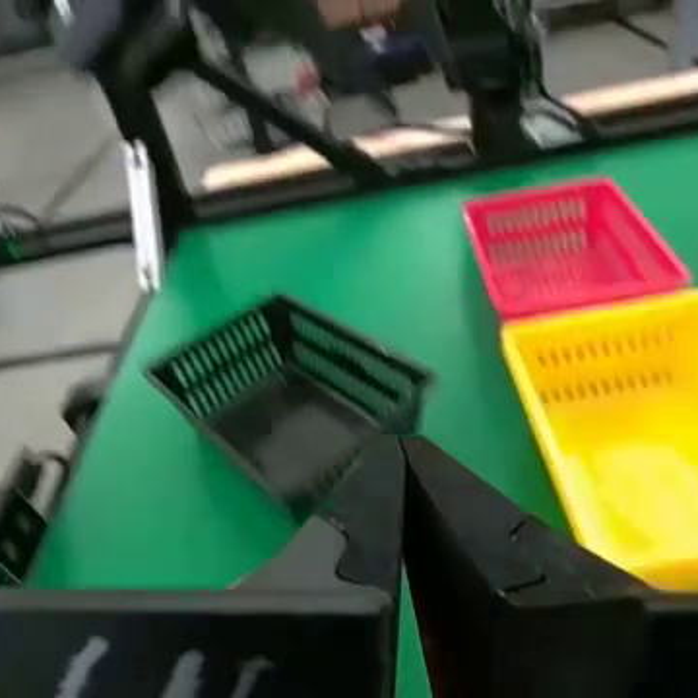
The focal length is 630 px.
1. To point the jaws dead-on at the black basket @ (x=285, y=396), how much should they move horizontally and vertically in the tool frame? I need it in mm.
46 millimeters left, then 121 millimeters down
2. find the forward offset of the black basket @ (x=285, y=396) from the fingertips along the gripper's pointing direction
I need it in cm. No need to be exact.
29 centimeters
